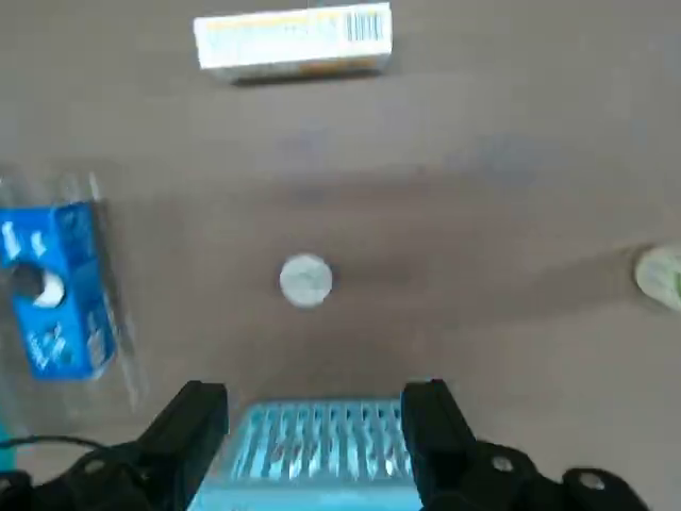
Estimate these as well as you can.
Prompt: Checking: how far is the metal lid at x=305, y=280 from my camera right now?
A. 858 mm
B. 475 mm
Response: B. 475 mm

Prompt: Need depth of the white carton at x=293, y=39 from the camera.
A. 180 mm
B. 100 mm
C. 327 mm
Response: C. 327 mm

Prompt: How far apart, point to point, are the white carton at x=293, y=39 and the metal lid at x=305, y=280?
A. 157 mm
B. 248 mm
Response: B. 248 mm

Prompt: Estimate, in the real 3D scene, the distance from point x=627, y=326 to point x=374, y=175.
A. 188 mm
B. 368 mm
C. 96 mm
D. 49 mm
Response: B. 368 mm

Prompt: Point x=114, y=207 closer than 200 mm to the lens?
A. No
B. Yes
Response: A. No

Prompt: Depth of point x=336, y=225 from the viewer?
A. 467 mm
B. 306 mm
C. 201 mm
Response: A. 467 mm

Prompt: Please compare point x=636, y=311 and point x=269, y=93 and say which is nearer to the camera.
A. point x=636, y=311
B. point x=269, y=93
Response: B. point x=269, y=93

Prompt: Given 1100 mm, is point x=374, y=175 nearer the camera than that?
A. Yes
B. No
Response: A. Yes

